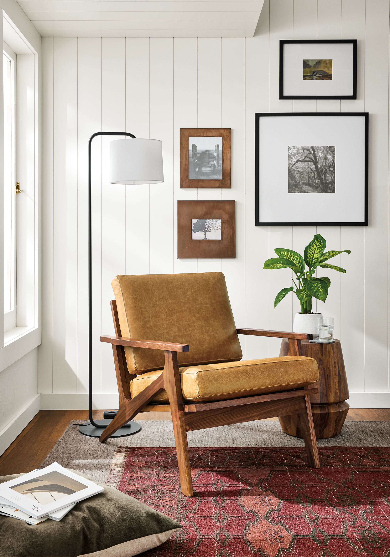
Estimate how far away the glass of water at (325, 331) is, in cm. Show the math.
Edge pixels: (326, 317), (325, 342)
True size ≈ 13.4 cm
Size in the image = √((326 - 325)² + (342 - 317)²) = 25 px
Focal length ≈ 480 px
Distance = focal length · true size / size in the image = 480 · 13.4 / 25 = 257.3 cm
